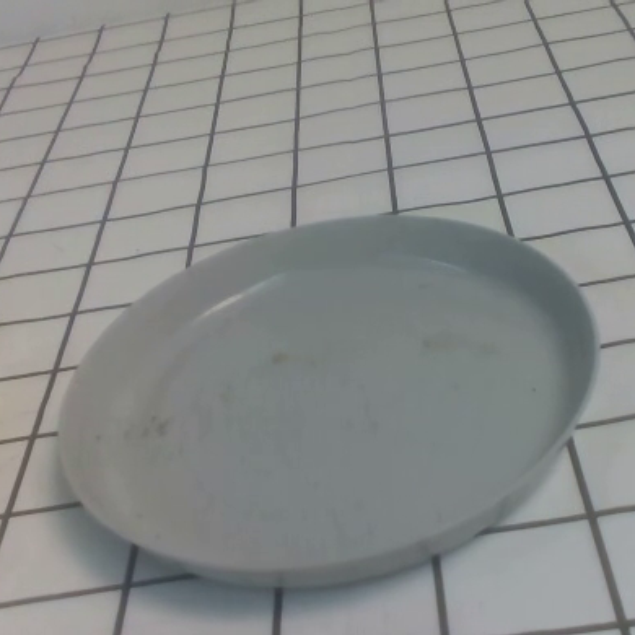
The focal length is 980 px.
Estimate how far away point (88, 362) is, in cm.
37.0
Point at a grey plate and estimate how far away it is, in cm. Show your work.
Pixel: (326, 409)
Opposite edges: (62, 471), (596, 337)
Apparent size = √((596 − 62)² + (471 − 337)²) = 551 px
True size ≈ 18.7 cm
Distance from the camera = focal length × true size / apparent size = 980 × 18.7 / 551 = 33.3 cm
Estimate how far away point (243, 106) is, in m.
0.575
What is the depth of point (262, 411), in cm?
36.1
